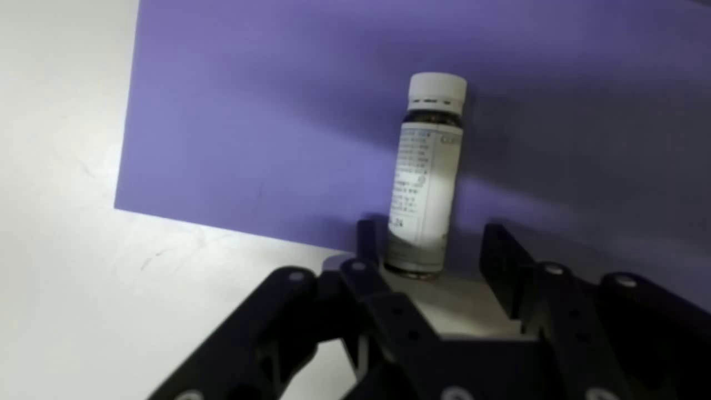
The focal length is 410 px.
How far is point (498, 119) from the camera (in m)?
0.18
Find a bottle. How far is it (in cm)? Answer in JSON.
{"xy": [425, 183], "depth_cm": 16.2}
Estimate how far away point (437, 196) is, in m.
0.16
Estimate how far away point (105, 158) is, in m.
0.17
